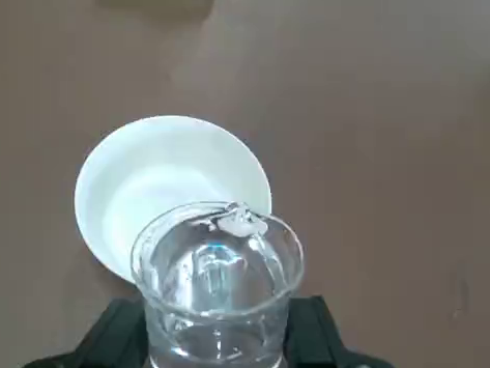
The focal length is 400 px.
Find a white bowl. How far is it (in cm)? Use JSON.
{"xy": [160, 164], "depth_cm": 29.1}
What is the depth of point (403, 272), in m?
0.306
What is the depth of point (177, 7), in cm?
39.5
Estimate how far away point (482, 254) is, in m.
0.329
